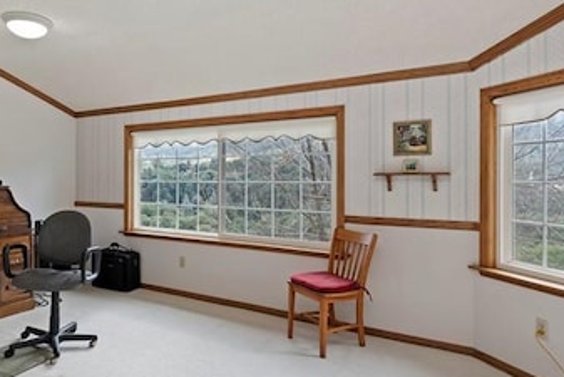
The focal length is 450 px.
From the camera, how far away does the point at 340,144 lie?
399 cm

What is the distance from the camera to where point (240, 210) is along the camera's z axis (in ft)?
15.1

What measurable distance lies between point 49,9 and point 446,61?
288 cm

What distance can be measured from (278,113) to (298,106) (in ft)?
0.66

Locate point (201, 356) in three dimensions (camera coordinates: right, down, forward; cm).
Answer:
(-58, 117, 318)

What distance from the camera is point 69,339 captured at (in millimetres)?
3156

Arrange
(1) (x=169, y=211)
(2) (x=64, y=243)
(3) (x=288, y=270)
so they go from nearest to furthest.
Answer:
1. (2) (x=64, y=243)
2. (3) (x=288, y=270)
3. (1) (x=169, y=211)

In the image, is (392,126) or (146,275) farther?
(146,275)

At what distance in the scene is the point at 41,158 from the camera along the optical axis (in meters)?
4.80

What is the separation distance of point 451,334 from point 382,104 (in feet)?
5.89

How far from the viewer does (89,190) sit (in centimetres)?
525

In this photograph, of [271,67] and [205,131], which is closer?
[271,67]

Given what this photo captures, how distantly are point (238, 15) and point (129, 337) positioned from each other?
99.1 inches

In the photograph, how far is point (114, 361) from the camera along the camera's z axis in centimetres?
296

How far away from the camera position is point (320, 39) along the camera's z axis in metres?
3.37

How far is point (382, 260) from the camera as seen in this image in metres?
3.86

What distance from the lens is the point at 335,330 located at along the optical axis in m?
3.49

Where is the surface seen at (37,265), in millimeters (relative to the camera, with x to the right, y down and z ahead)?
(-2409, 763, 4138)

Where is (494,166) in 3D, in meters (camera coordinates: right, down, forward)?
(1.42, -0.16, 3.46)

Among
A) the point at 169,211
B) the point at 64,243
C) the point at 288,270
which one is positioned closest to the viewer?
the point at 64,243

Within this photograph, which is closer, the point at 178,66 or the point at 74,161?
the point at 178,66

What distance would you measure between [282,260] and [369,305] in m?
0.81

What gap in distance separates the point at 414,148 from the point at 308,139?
95 cm
